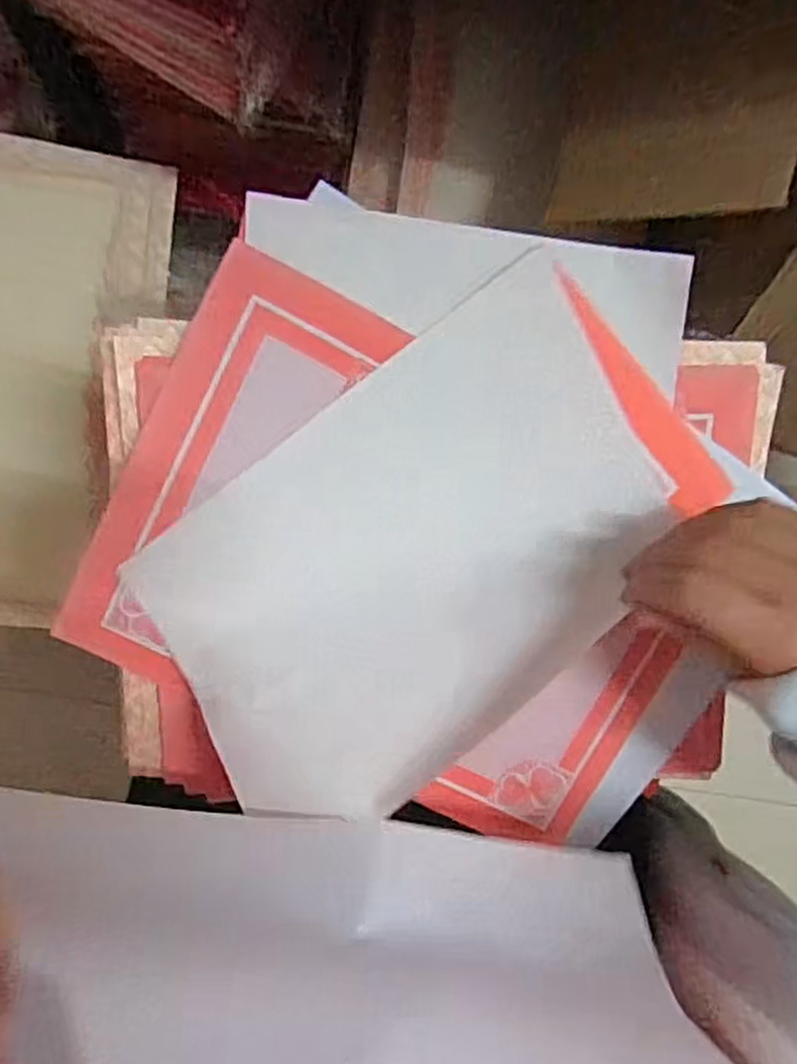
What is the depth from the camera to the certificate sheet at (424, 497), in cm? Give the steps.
Opposite edges: (209, 736), (667, 385)
Actual span across the line of sight ≈ 26.7 cm
Apparent span = √((667 − 209)² + (736 − 385)²) = 577 px
Focal length ≈ 770 px
Depth = focal length × actual span ÷ apparent span = 770 × 26.7 ÷ 577 = 35.6 cm
